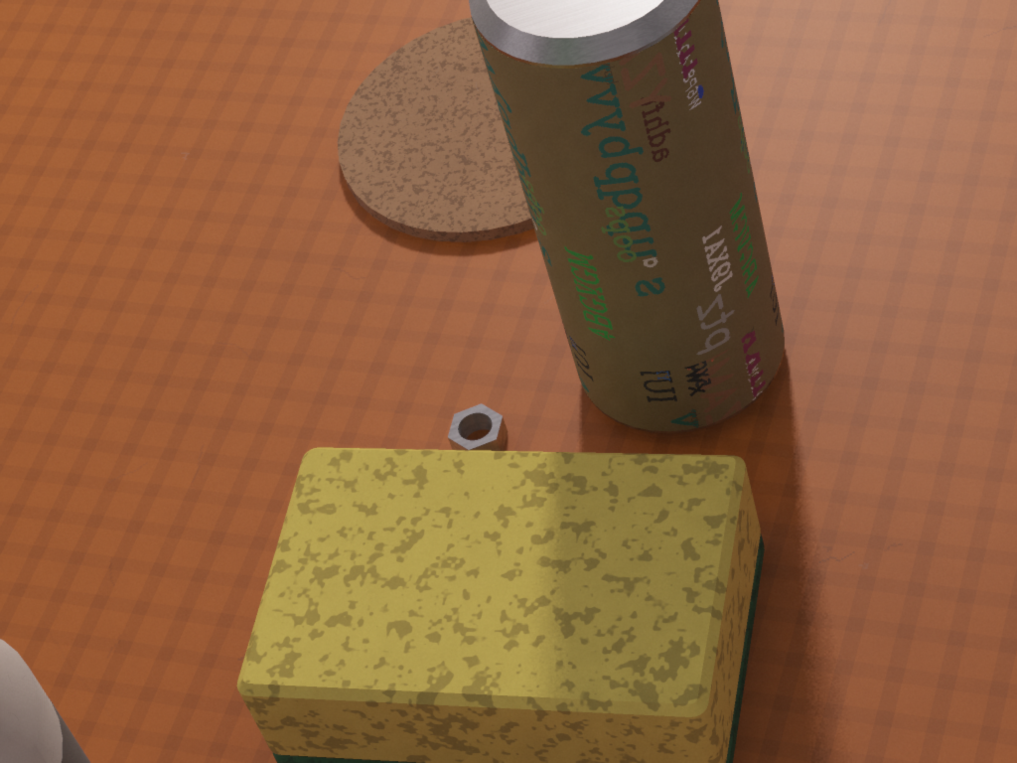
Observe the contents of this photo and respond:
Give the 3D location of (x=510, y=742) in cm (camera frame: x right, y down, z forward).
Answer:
(0.1, 8.0, 56.0)

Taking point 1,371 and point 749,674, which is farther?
point 1,371

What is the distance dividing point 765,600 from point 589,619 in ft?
0.183

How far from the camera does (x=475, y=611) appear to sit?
56.4cm

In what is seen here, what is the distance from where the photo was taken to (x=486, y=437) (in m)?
0.633

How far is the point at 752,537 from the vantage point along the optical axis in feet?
1.920

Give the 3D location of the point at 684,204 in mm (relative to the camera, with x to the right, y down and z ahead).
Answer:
(39, -40, 567)

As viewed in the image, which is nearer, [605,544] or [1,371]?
[605,544]

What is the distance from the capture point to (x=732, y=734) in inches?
22.26

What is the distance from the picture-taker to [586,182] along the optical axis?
0.559 m

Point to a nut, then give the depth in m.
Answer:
[475,423], 0.642 m

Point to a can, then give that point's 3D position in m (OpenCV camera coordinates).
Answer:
(640, 201), at (0.029, -0.040, 0.562)

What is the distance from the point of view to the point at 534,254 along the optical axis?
2.228ft

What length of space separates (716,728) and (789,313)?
13.9 cm

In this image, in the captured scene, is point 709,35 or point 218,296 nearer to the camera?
point 709,35

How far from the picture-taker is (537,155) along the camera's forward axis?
560 mm

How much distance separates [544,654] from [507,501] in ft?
0.145

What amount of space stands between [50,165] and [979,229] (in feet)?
0.896

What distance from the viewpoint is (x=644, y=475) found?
22.78 inches
